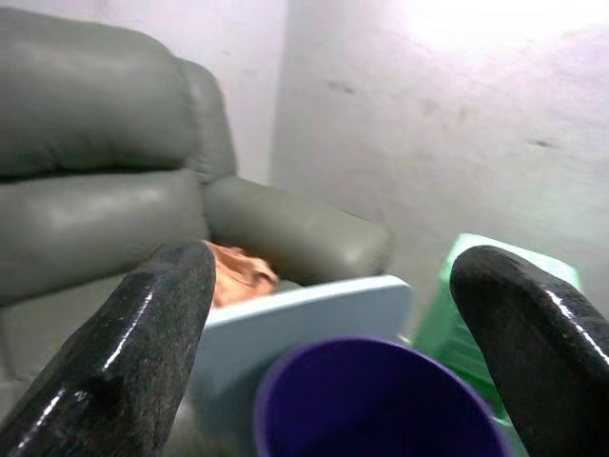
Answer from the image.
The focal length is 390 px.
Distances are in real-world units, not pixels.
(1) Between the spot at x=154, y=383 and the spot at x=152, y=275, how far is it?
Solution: 1.9 cm.
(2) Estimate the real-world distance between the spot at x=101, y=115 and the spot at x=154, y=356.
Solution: 98.2 cm.
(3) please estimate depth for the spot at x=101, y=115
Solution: 88.7 cm.
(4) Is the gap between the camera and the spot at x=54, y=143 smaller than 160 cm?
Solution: Yes.
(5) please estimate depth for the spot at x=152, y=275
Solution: 7.3 cm.
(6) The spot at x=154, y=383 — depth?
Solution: 6.7 cm.
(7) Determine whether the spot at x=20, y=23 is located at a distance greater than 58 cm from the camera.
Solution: Yes.
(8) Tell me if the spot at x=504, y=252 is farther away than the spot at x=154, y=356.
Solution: Yes.
